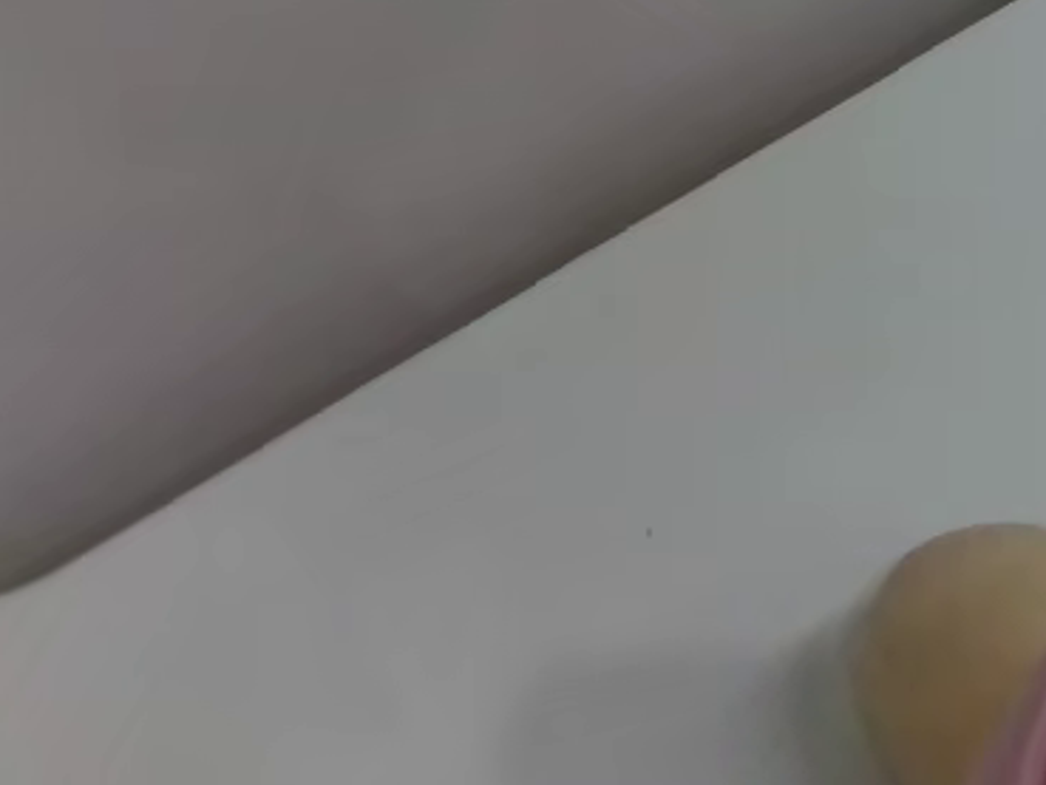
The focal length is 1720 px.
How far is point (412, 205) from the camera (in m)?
0.438
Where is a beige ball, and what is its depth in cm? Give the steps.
Location: (962, 653)
Endpoints: (878, 754), (1029, 524)
Size in pixels = sqrt((1029 - 878)^2 + (754 - 524)^2) = 275 px
Actual size ≈ 5.2 cm
Depth = focal length * actual size / size in pixels = 1720 * 5.2 / 275 = 32.5 cm
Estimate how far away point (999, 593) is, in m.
0.318
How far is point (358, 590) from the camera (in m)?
0.394
